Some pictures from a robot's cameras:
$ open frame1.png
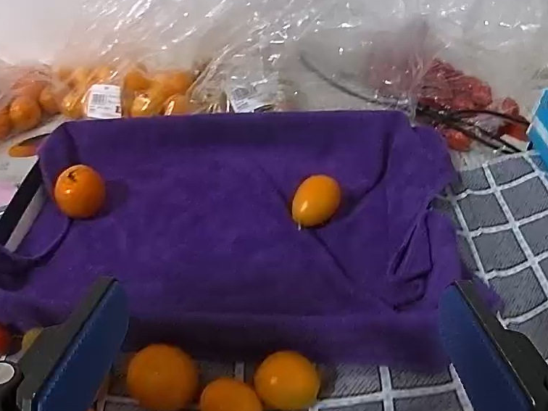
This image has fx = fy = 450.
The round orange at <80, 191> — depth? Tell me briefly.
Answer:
Around 32.5cm.
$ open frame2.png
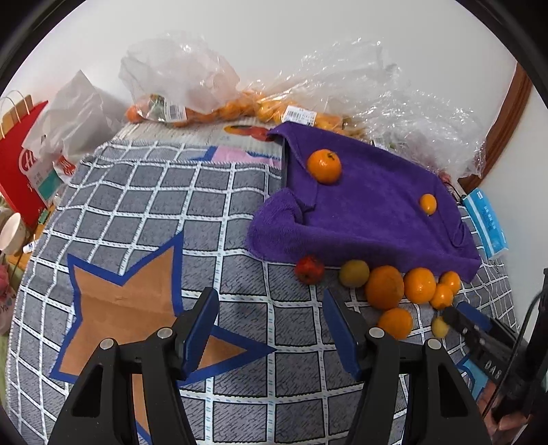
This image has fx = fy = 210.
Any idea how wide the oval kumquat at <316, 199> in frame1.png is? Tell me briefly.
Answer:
Close to 3.2cm.
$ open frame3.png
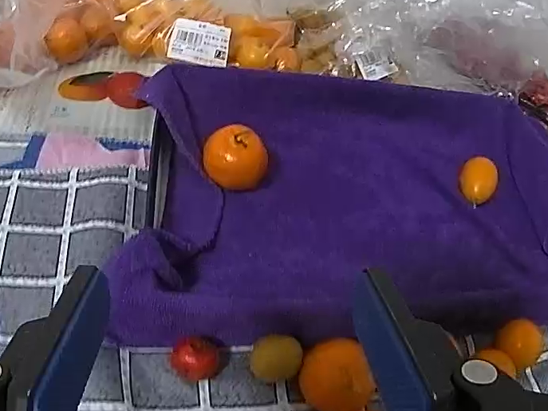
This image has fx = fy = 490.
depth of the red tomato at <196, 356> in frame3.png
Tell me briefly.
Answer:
Roughly 23.0cm from the viewpoint.
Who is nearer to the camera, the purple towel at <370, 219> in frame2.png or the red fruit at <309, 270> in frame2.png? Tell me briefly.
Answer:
the red fruit
